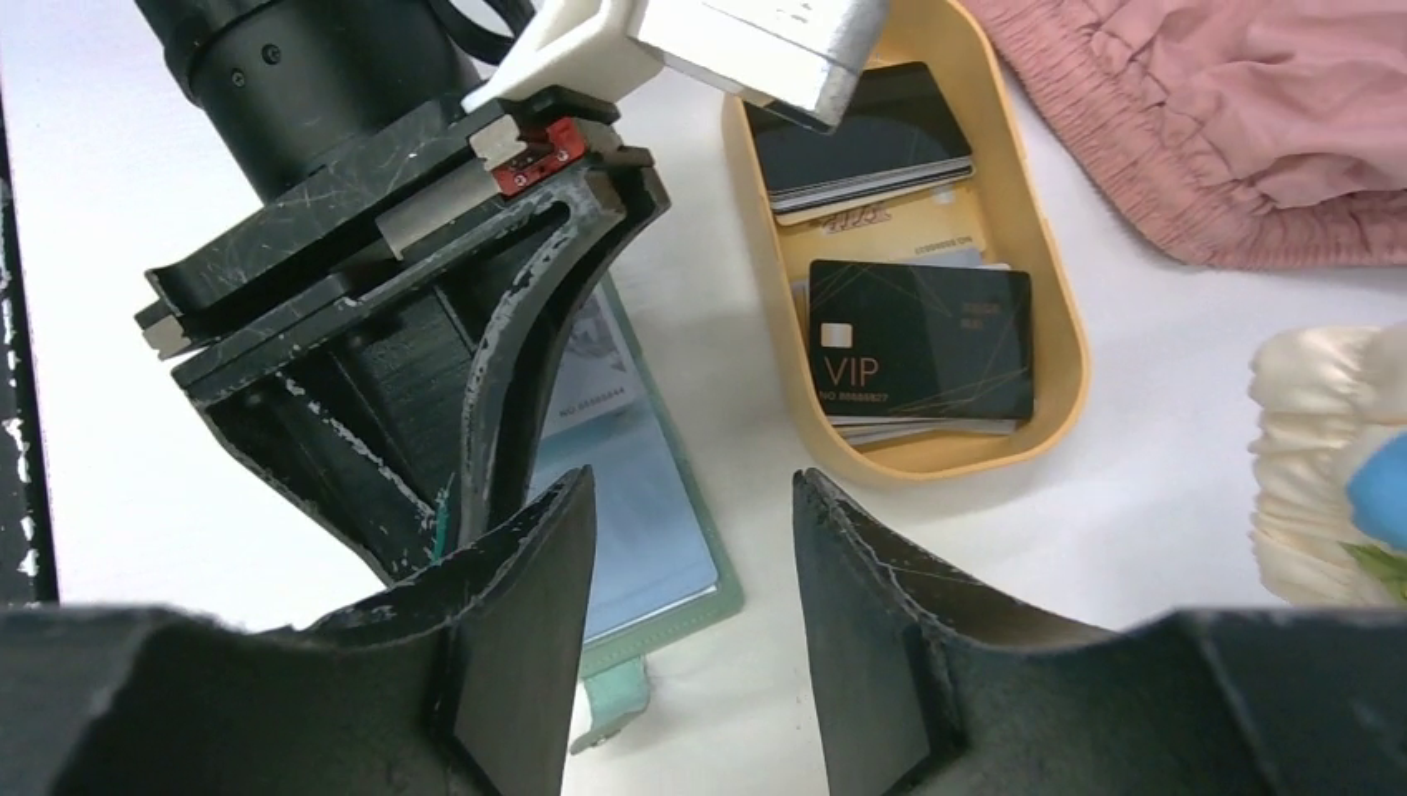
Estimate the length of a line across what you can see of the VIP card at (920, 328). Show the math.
Physical size: about 5.9 cm
Opposite edges: (917, 426), (923, 266)
Size in pixels = sqrt((923 - 917)^2 + (426 - 266)^2) = 160 px
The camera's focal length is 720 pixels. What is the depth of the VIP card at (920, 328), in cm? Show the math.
Depth = focal length * physical size / size in pixels = 720 * 5.9 / 160 = 26.6 cm
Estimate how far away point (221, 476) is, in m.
0.26
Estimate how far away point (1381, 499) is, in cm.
13.4
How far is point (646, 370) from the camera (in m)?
0.28
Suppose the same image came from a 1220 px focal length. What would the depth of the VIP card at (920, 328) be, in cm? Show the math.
Depth = focal length * physical size / size in pixels = 1220 * 5.9 / 160 = 45.0 cm
